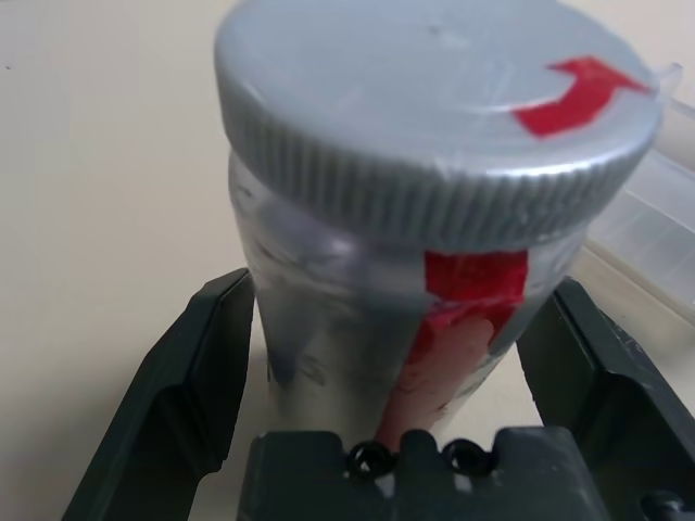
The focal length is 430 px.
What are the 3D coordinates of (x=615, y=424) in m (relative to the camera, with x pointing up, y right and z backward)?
(-0.029, 0.048, -0.076)

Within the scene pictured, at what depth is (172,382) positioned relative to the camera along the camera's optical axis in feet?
0.252

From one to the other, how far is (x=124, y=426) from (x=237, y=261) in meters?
0.101

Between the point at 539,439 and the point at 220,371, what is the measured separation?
63 millimetres

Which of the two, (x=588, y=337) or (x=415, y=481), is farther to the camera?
(x=588, y=337)

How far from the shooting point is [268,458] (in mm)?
62

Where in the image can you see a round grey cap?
(434, 121)

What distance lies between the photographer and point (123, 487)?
6.3 cm

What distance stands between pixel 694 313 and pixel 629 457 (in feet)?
0.422

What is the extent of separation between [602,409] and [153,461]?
0.080m

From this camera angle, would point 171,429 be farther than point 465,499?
Yes

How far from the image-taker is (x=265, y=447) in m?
0.064

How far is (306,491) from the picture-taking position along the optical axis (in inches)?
2.26

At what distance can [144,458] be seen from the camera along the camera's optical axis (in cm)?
7.0

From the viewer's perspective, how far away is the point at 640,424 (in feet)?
0.235

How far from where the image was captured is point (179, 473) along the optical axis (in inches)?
3.14

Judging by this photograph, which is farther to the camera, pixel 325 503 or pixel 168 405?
pixel 168 405

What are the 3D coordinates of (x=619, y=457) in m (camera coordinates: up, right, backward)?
(-0.034, 0.048, -0.074)
